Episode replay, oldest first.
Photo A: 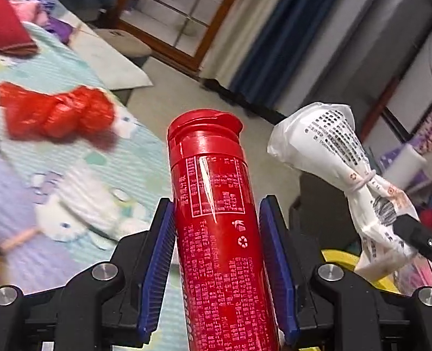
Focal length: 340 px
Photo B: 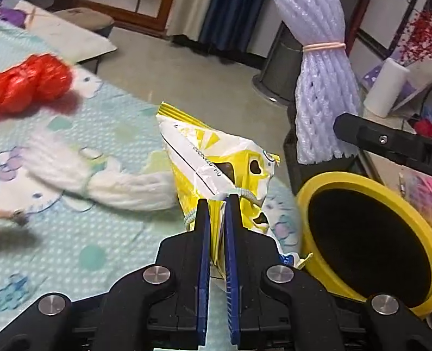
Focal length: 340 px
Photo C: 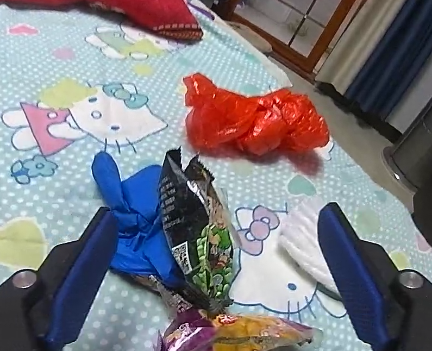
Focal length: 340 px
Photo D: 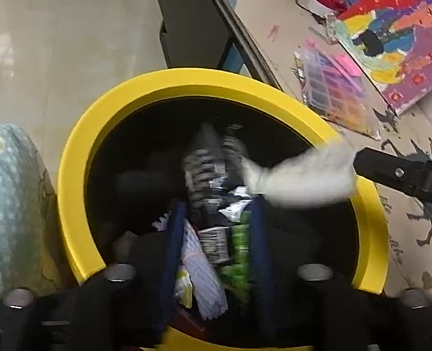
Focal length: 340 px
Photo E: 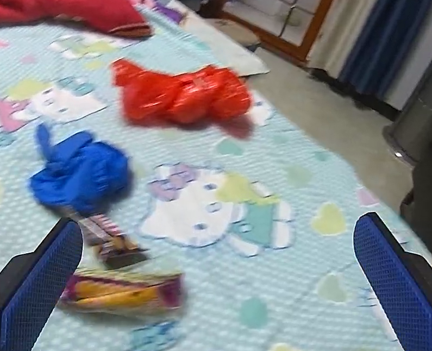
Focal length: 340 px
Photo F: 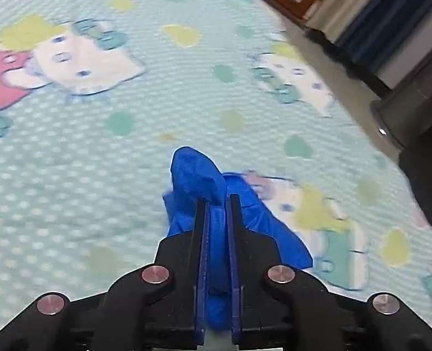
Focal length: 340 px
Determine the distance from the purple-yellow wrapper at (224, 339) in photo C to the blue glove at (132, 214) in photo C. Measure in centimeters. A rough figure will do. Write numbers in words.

eight centimetres

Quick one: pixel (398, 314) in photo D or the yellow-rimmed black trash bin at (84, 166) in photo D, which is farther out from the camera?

the yellow-rimmed black trash bin at (84, 166) in photo D

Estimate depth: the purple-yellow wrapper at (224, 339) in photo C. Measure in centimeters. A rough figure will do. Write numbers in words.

thirteen centimetres

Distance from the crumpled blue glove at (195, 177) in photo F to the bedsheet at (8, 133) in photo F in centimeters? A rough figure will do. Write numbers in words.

nine centimetres

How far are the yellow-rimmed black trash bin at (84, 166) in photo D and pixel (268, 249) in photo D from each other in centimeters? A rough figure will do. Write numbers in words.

seventeen centimetres

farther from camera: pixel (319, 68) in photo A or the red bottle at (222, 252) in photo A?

pixel (319, 68) in photo A

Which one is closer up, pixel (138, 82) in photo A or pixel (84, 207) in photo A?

pixel (84, 207) in photo A

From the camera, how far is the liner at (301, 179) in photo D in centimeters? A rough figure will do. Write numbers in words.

twenty-four centimetres

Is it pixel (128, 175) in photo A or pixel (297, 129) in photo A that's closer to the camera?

pixel (297, 129) in photo A

